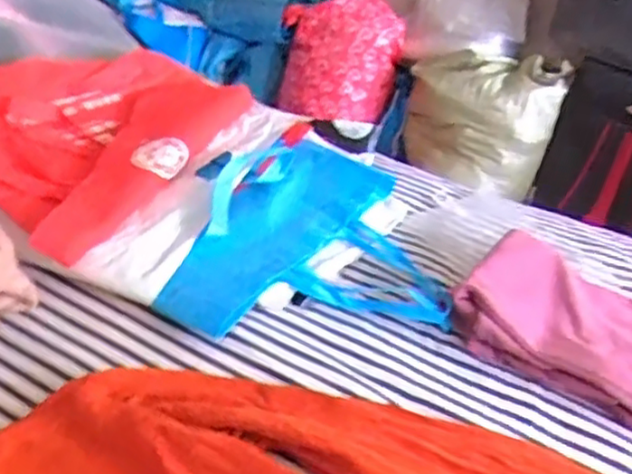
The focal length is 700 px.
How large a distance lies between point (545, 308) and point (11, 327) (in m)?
0.548

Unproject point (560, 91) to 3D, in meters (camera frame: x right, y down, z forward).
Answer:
(0.585, -0.348, 1.665)

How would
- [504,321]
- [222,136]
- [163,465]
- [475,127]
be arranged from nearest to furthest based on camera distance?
[163,465], [504,321], [222,136], [475,127]

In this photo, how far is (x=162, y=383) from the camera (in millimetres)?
642

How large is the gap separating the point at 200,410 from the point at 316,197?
0.359m

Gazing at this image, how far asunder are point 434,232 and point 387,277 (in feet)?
0.500

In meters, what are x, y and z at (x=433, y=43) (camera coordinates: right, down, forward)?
(0.302, -0.496, 1.793)

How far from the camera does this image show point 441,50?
178.3cm

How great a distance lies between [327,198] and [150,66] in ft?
1.219

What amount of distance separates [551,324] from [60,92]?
0.714m

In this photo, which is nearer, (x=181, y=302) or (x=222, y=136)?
(x=181, y=302)

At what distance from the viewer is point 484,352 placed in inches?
28.90

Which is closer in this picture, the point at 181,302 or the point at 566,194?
the point at 181,302

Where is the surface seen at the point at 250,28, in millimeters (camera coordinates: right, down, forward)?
(-179, -573, 1929)

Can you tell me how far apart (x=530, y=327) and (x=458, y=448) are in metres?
0.175

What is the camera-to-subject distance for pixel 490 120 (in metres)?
1.687

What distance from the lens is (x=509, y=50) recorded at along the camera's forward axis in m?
1.729

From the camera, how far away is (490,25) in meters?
1.704

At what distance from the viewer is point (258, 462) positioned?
0.558 meters

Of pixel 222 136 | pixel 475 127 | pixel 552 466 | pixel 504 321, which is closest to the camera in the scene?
pixel 552 466

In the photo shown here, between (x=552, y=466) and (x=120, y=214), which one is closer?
(x=552, y=466)

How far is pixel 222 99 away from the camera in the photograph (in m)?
1.026

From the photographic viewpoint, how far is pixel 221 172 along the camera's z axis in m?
0.871
